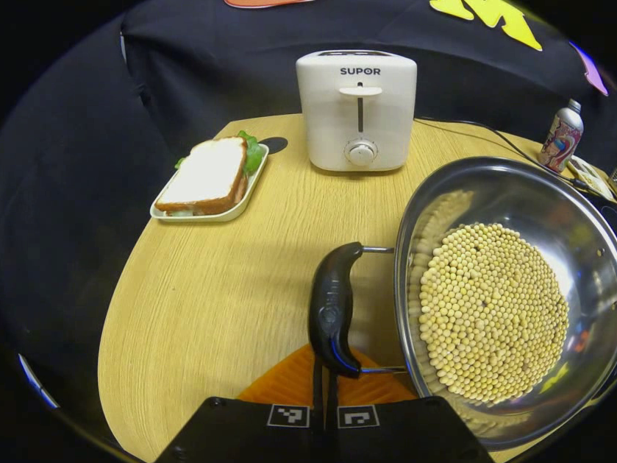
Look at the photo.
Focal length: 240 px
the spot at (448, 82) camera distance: 14in
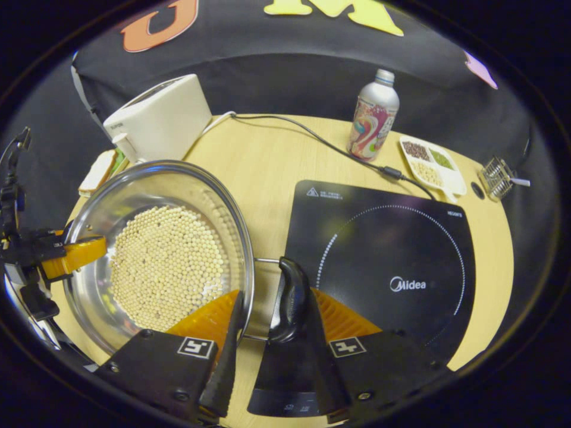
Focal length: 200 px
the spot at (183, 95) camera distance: 11in
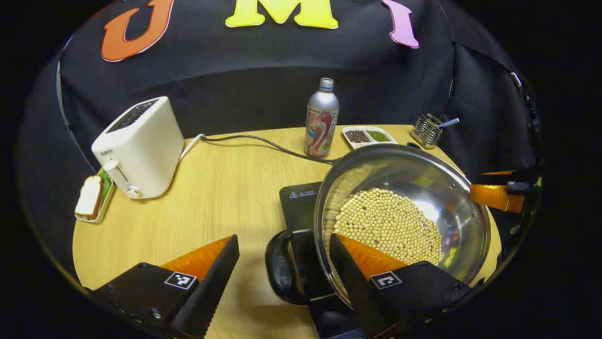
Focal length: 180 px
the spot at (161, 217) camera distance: 9in
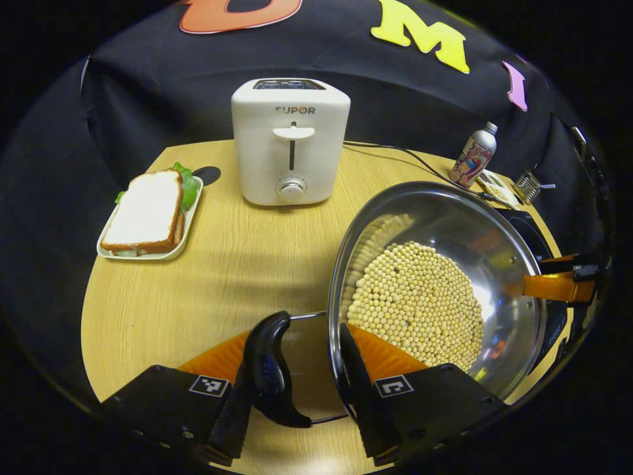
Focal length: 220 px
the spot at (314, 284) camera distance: 8in
